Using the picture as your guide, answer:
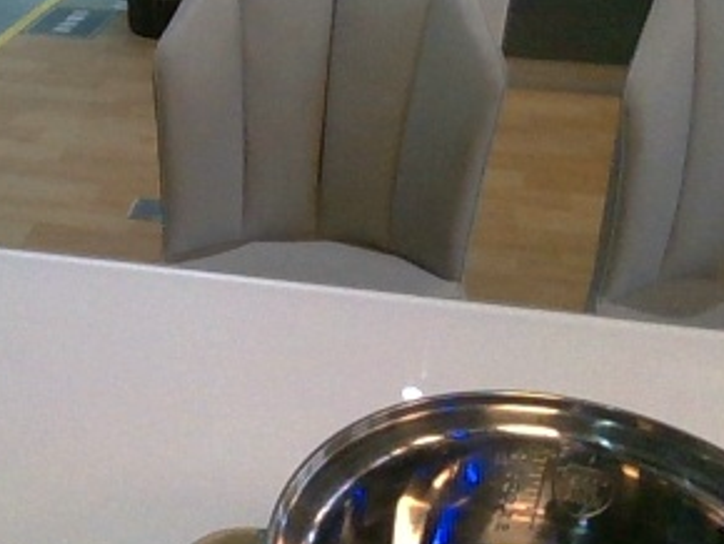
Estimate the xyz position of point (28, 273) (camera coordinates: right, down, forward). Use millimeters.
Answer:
(-289, 1, 836)

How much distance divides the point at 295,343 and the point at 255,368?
0.157 ft

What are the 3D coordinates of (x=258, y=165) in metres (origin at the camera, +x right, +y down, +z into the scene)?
(-0.157, -0.157, 1.491)

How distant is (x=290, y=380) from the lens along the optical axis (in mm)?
737

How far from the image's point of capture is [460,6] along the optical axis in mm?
1338

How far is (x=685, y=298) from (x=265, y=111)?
652 mm

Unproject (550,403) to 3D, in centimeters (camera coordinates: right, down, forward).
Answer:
(8.4, 6.1, 47.4)

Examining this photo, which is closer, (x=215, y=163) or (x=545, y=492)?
(x=545, y=492)

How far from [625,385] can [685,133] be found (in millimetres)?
714

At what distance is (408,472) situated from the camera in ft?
1.478

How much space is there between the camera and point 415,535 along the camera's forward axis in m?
0.459

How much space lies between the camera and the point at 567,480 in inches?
18.35

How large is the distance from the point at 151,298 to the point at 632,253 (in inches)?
32.72

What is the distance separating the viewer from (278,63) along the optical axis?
142.1 centimetres

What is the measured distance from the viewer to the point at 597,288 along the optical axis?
1.479 m

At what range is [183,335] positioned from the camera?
0.773 meters

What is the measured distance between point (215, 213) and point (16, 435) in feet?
2.824

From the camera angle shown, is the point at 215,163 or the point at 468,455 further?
the point at 215,163

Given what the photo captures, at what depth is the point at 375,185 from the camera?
150.5 cm

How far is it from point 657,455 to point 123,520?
309 mm
